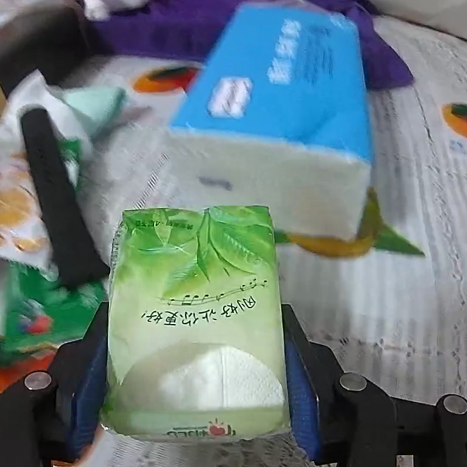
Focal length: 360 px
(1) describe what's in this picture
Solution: A black gripper with blue pads holds a small green packet above a patterned white tablecloth, with a larger blue and white pack, a black-handled item and some other packets around it.
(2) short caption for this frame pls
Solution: Gripper holding a green tissue packet
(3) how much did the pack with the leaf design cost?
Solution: Can't tell, the photo doesn't show what it cost.
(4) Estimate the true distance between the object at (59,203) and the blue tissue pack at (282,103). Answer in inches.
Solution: 4.7 inches
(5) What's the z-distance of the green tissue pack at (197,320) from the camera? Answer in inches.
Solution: 3.8 inches
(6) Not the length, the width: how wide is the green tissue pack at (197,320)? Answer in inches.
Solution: 1.9 inches
